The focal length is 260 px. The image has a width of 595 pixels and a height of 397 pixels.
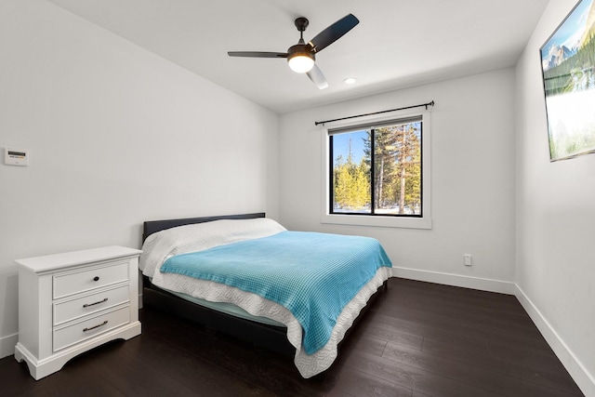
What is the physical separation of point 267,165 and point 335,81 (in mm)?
1751

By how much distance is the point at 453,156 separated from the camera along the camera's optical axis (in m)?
3.26

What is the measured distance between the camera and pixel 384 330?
2.16 m

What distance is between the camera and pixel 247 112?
4.00 m

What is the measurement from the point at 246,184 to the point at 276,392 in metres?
2.93

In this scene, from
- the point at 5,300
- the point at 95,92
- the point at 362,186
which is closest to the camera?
the point at 5,300

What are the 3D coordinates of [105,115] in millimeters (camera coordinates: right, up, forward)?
(-1757, 757, 2355)

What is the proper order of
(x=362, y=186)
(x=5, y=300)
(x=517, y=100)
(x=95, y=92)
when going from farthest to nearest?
(x=362, y=186) > (x=517, y=100) > (x=95, y=92) > (x=5, y=300)

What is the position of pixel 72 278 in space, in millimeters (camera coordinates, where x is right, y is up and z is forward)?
(-1529, -542, 1746)

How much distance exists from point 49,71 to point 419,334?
362 centimetres

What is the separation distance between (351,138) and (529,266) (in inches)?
107

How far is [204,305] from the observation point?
2061 mm

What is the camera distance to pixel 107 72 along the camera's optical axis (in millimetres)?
2367

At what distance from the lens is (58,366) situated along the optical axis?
5.41 ft

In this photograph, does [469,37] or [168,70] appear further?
[168,70]

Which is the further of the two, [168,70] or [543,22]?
[168,70]

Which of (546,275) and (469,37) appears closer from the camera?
(546,275)

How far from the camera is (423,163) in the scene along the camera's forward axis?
3447 mm

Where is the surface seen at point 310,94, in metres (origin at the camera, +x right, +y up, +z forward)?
(0.20, 1.53, 3.77)

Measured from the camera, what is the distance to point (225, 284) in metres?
1.88

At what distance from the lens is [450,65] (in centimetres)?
296

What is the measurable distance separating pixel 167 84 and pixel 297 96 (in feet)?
5.79

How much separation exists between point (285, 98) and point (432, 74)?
78.2 inches
